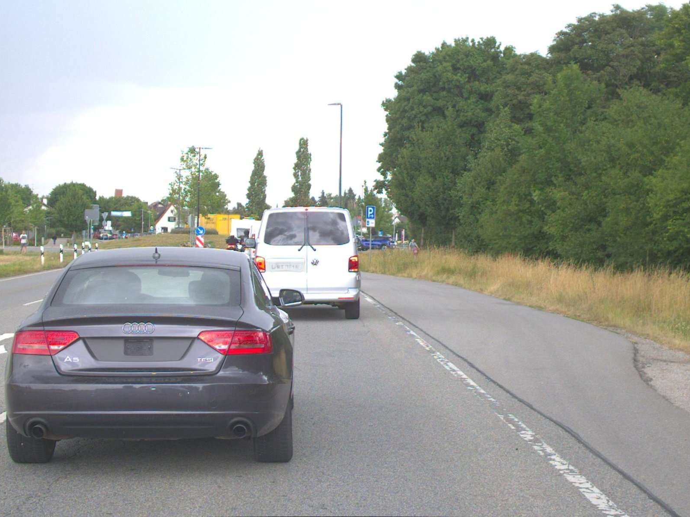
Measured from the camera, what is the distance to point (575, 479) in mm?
9294

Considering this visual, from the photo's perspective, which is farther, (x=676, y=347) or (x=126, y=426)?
(x=676, y=347)

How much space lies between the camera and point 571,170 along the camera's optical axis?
5247cm

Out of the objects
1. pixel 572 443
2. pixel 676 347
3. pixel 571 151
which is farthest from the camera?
pixel 571 151

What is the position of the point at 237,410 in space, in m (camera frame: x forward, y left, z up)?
(8.57, 0.62, -0.88)

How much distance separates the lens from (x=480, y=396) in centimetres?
1391

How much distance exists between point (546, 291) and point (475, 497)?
30273 mm

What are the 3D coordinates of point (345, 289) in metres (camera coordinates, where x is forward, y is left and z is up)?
(24.95, 0.00, -0.52)

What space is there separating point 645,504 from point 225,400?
2486 mm

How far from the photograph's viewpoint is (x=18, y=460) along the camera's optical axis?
371 inches

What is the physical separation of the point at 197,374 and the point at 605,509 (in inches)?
96.3

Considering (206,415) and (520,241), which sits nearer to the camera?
(206,415)

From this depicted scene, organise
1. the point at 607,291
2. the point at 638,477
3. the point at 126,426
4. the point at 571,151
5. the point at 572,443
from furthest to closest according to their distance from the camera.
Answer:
the point at 571,151
the point at 607,291
the point at 572,443
the point at 638,477
the point at 126,426

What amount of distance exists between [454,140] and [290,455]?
216 feet

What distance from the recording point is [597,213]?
4909 cm

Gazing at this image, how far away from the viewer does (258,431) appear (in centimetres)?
862

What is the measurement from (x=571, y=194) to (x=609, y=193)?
1403mm

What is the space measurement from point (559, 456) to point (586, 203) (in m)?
40.4

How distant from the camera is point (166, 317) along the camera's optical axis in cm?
867

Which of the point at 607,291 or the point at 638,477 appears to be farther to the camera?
the point at 607,291

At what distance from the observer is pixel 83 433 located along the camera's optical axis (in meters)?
8.51

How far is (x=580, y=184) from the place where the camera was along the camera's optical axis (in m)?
51.4

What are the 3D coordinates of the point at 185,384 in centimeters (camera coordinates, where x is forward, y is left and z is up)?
(859, 93, -73)
